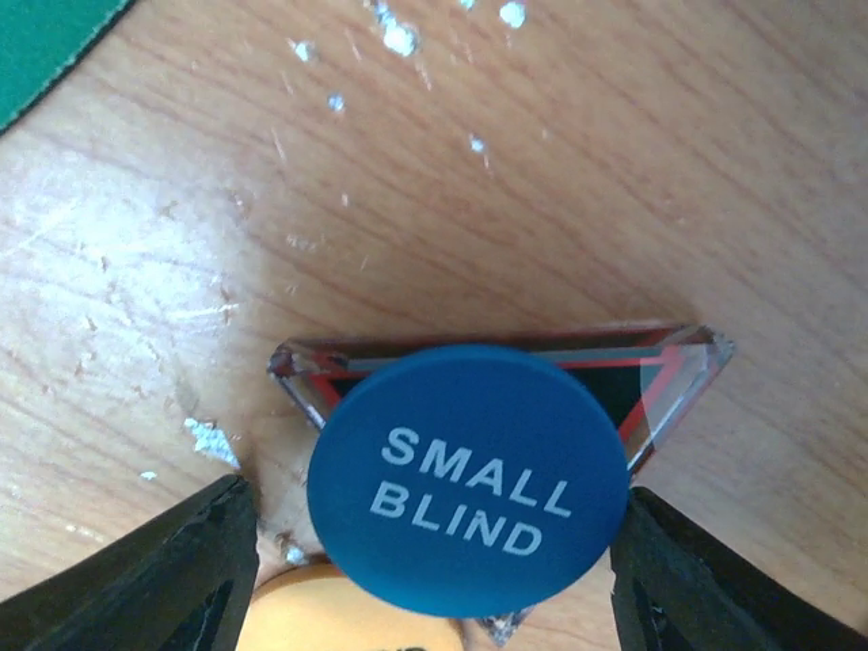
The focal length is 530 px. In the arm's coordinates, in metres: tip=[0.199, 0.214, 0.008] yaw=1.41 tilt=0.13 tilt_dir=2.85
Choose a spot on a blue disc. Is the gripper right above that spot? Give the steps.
Blue disc: pixel (468, 480)
Where the gripper would land: (441, 503)
Error right in the picture ≈ 0.004 m
Error up in the picture ≈ 0.014 m
Picture right, in the arm's axes = (cos(yaw), sin(yaw)) = (cos(1.41), sin(1.41)) = (0.160, 0.987)
Picture up, in the arm's axes = (-sin(yaw), cos(yaw)) = (-0.987, 0.160)
Move = error right × picture right + error up × picture up = 0.004 × (0.160, 0.987) + 0.014 × (-0.987, 0.160) = (-0.013, 0.006) m
New position = tip + move = (0.199, 0.214) + (-0.013, 0.006) = (0.186, 0.220) m
Distance to move = √((-0.013)² + 0.006²) = 0.014 m
Lined up (within 0.02 m)? 0.014 < 0.02, so yes
